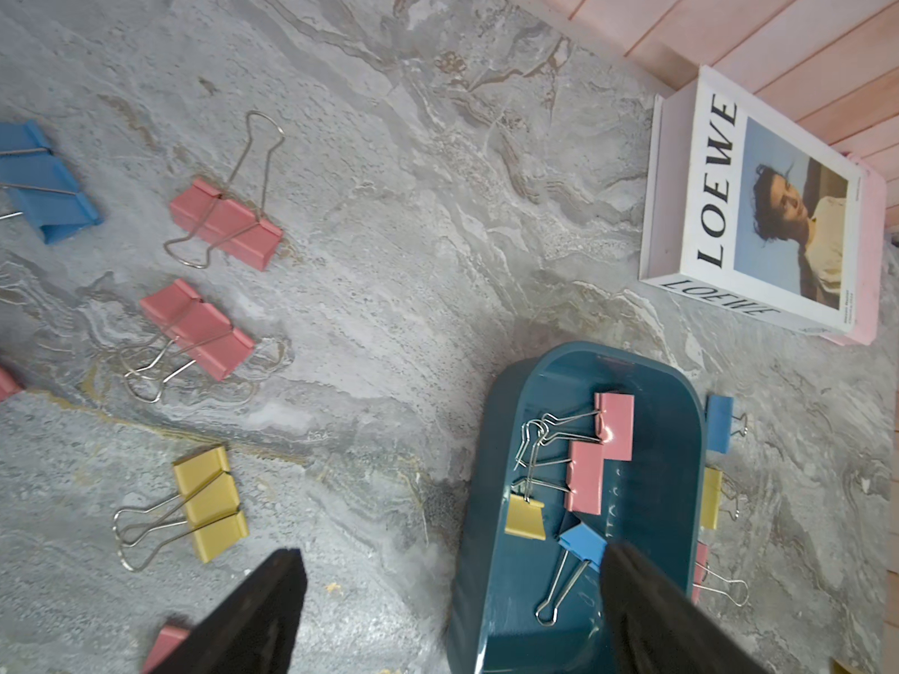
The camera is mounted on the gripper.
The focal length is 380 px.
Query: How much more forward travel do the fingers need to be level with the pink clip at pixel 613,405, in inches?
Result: Approx. 7.3 in.
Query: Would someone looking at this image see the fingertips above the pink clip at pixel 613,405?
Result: No.
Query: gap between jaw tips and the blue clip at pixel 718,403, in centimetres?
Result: It's 36.8 cm.
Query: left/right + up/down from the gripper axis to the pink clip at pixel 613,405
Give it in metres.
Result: It's 0.129 m to the right and 0.089 m down in the gripper's frame.
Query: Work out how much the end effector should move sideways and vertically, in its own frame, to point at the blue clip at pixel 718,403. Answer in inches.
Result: Aligning the claw with the blue clip at pixel 718,403 in the gripper's frame takes 10.0 in to the right and 4.8 in down.
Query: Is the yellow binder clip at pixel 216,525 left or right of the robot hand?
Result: I'm going with left.
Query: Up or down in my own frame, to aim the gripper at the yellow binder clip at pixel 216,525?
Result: You'd move down.
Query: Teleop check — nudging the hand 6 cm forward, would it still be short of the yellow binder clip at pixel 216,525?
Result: yes
